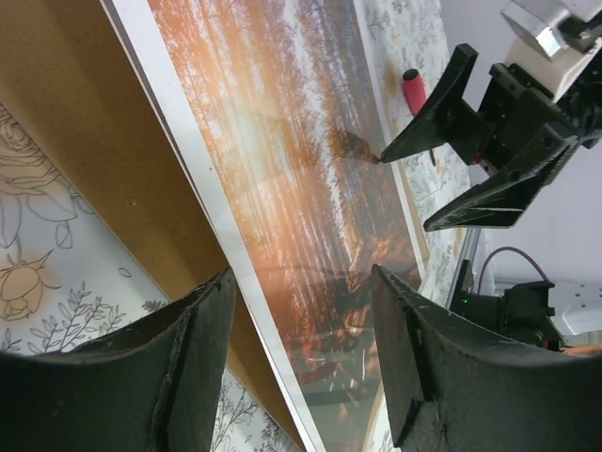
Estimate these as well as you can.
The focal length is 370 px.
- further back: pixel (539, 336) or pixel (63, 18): pixel (539, 336)
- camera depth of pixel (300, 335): 25.6 cm
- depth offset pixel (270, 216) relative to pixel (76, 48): 8.8 cm
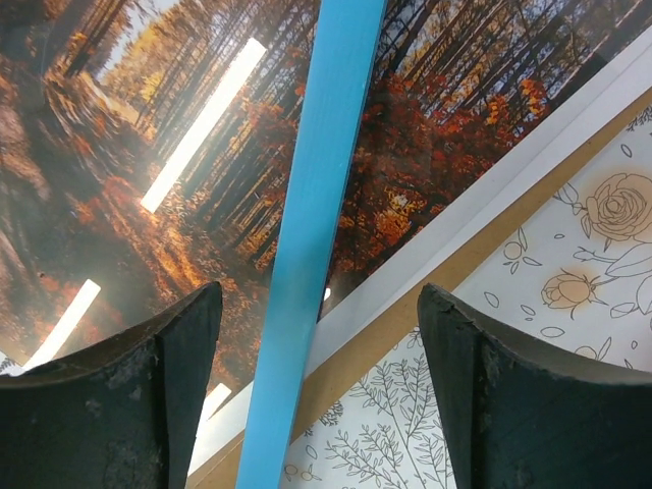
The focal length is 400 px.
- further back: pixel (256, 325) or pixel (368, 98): pixel (256, 325)
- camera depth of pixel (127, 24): 15.7 cm
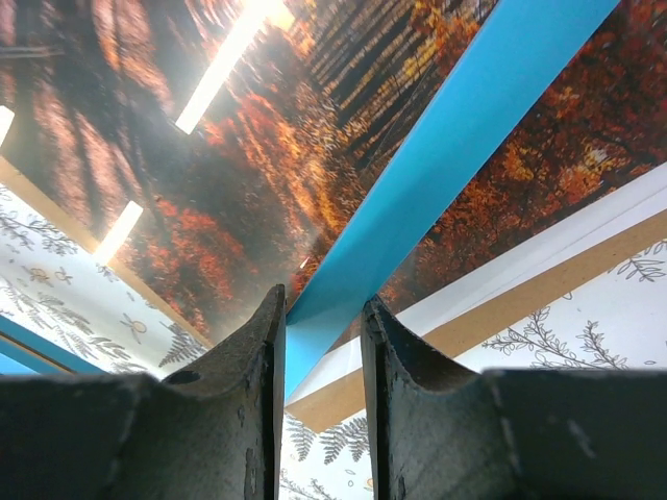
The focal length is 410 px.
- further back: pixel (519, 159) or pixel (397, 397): pixel (519, 159)
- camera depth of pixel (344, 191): 16.6 cm
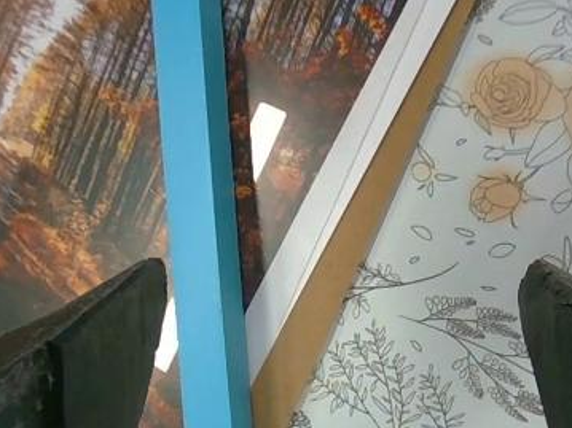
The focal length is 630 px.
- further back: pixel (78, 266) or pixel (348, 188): pixel (78, 266)
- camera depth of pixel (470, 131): 23.1 cm
